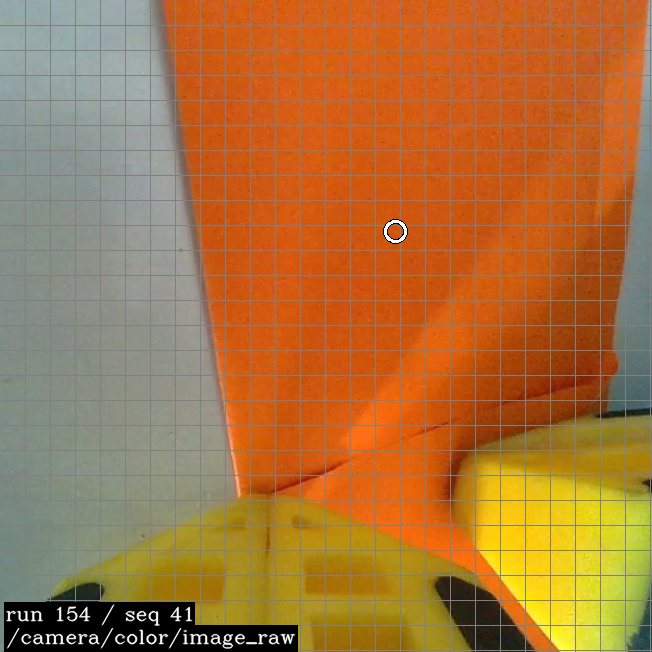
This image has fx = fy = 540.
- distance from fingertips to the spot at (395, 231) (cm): 5.6
